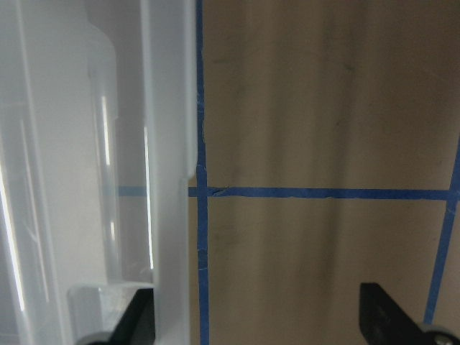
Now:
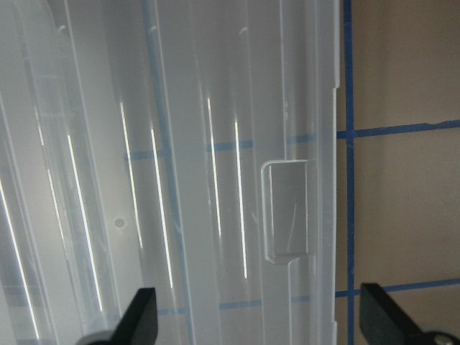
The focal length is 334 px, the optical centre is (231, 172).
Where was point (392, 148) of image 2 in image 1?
out of view
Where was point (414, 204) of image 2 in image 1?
out of view
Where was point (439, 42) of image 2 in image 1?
out of view
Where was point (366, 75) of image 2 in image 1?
out of view
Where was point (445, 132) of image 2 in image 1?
out of view
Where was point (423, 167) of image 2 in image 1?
out of view
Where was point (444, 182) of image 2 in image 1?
out of view
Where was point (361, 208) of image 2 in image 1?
[448, 291]
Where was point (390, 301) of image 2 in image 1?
on the gripper
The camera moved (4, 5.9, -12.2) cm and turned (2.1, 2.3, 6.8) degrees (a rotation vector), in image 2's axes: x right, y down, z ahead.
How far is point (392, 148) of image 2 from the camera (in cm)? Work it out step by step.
Same point in image 1: out of view, so can't triangulate
Estimated depth ~ 44.8 cm
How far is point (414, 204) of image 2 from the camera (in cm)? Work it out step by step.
Same point in image 1: out of view, so can't triangulate
Estimated depth ~ 46.8 cm
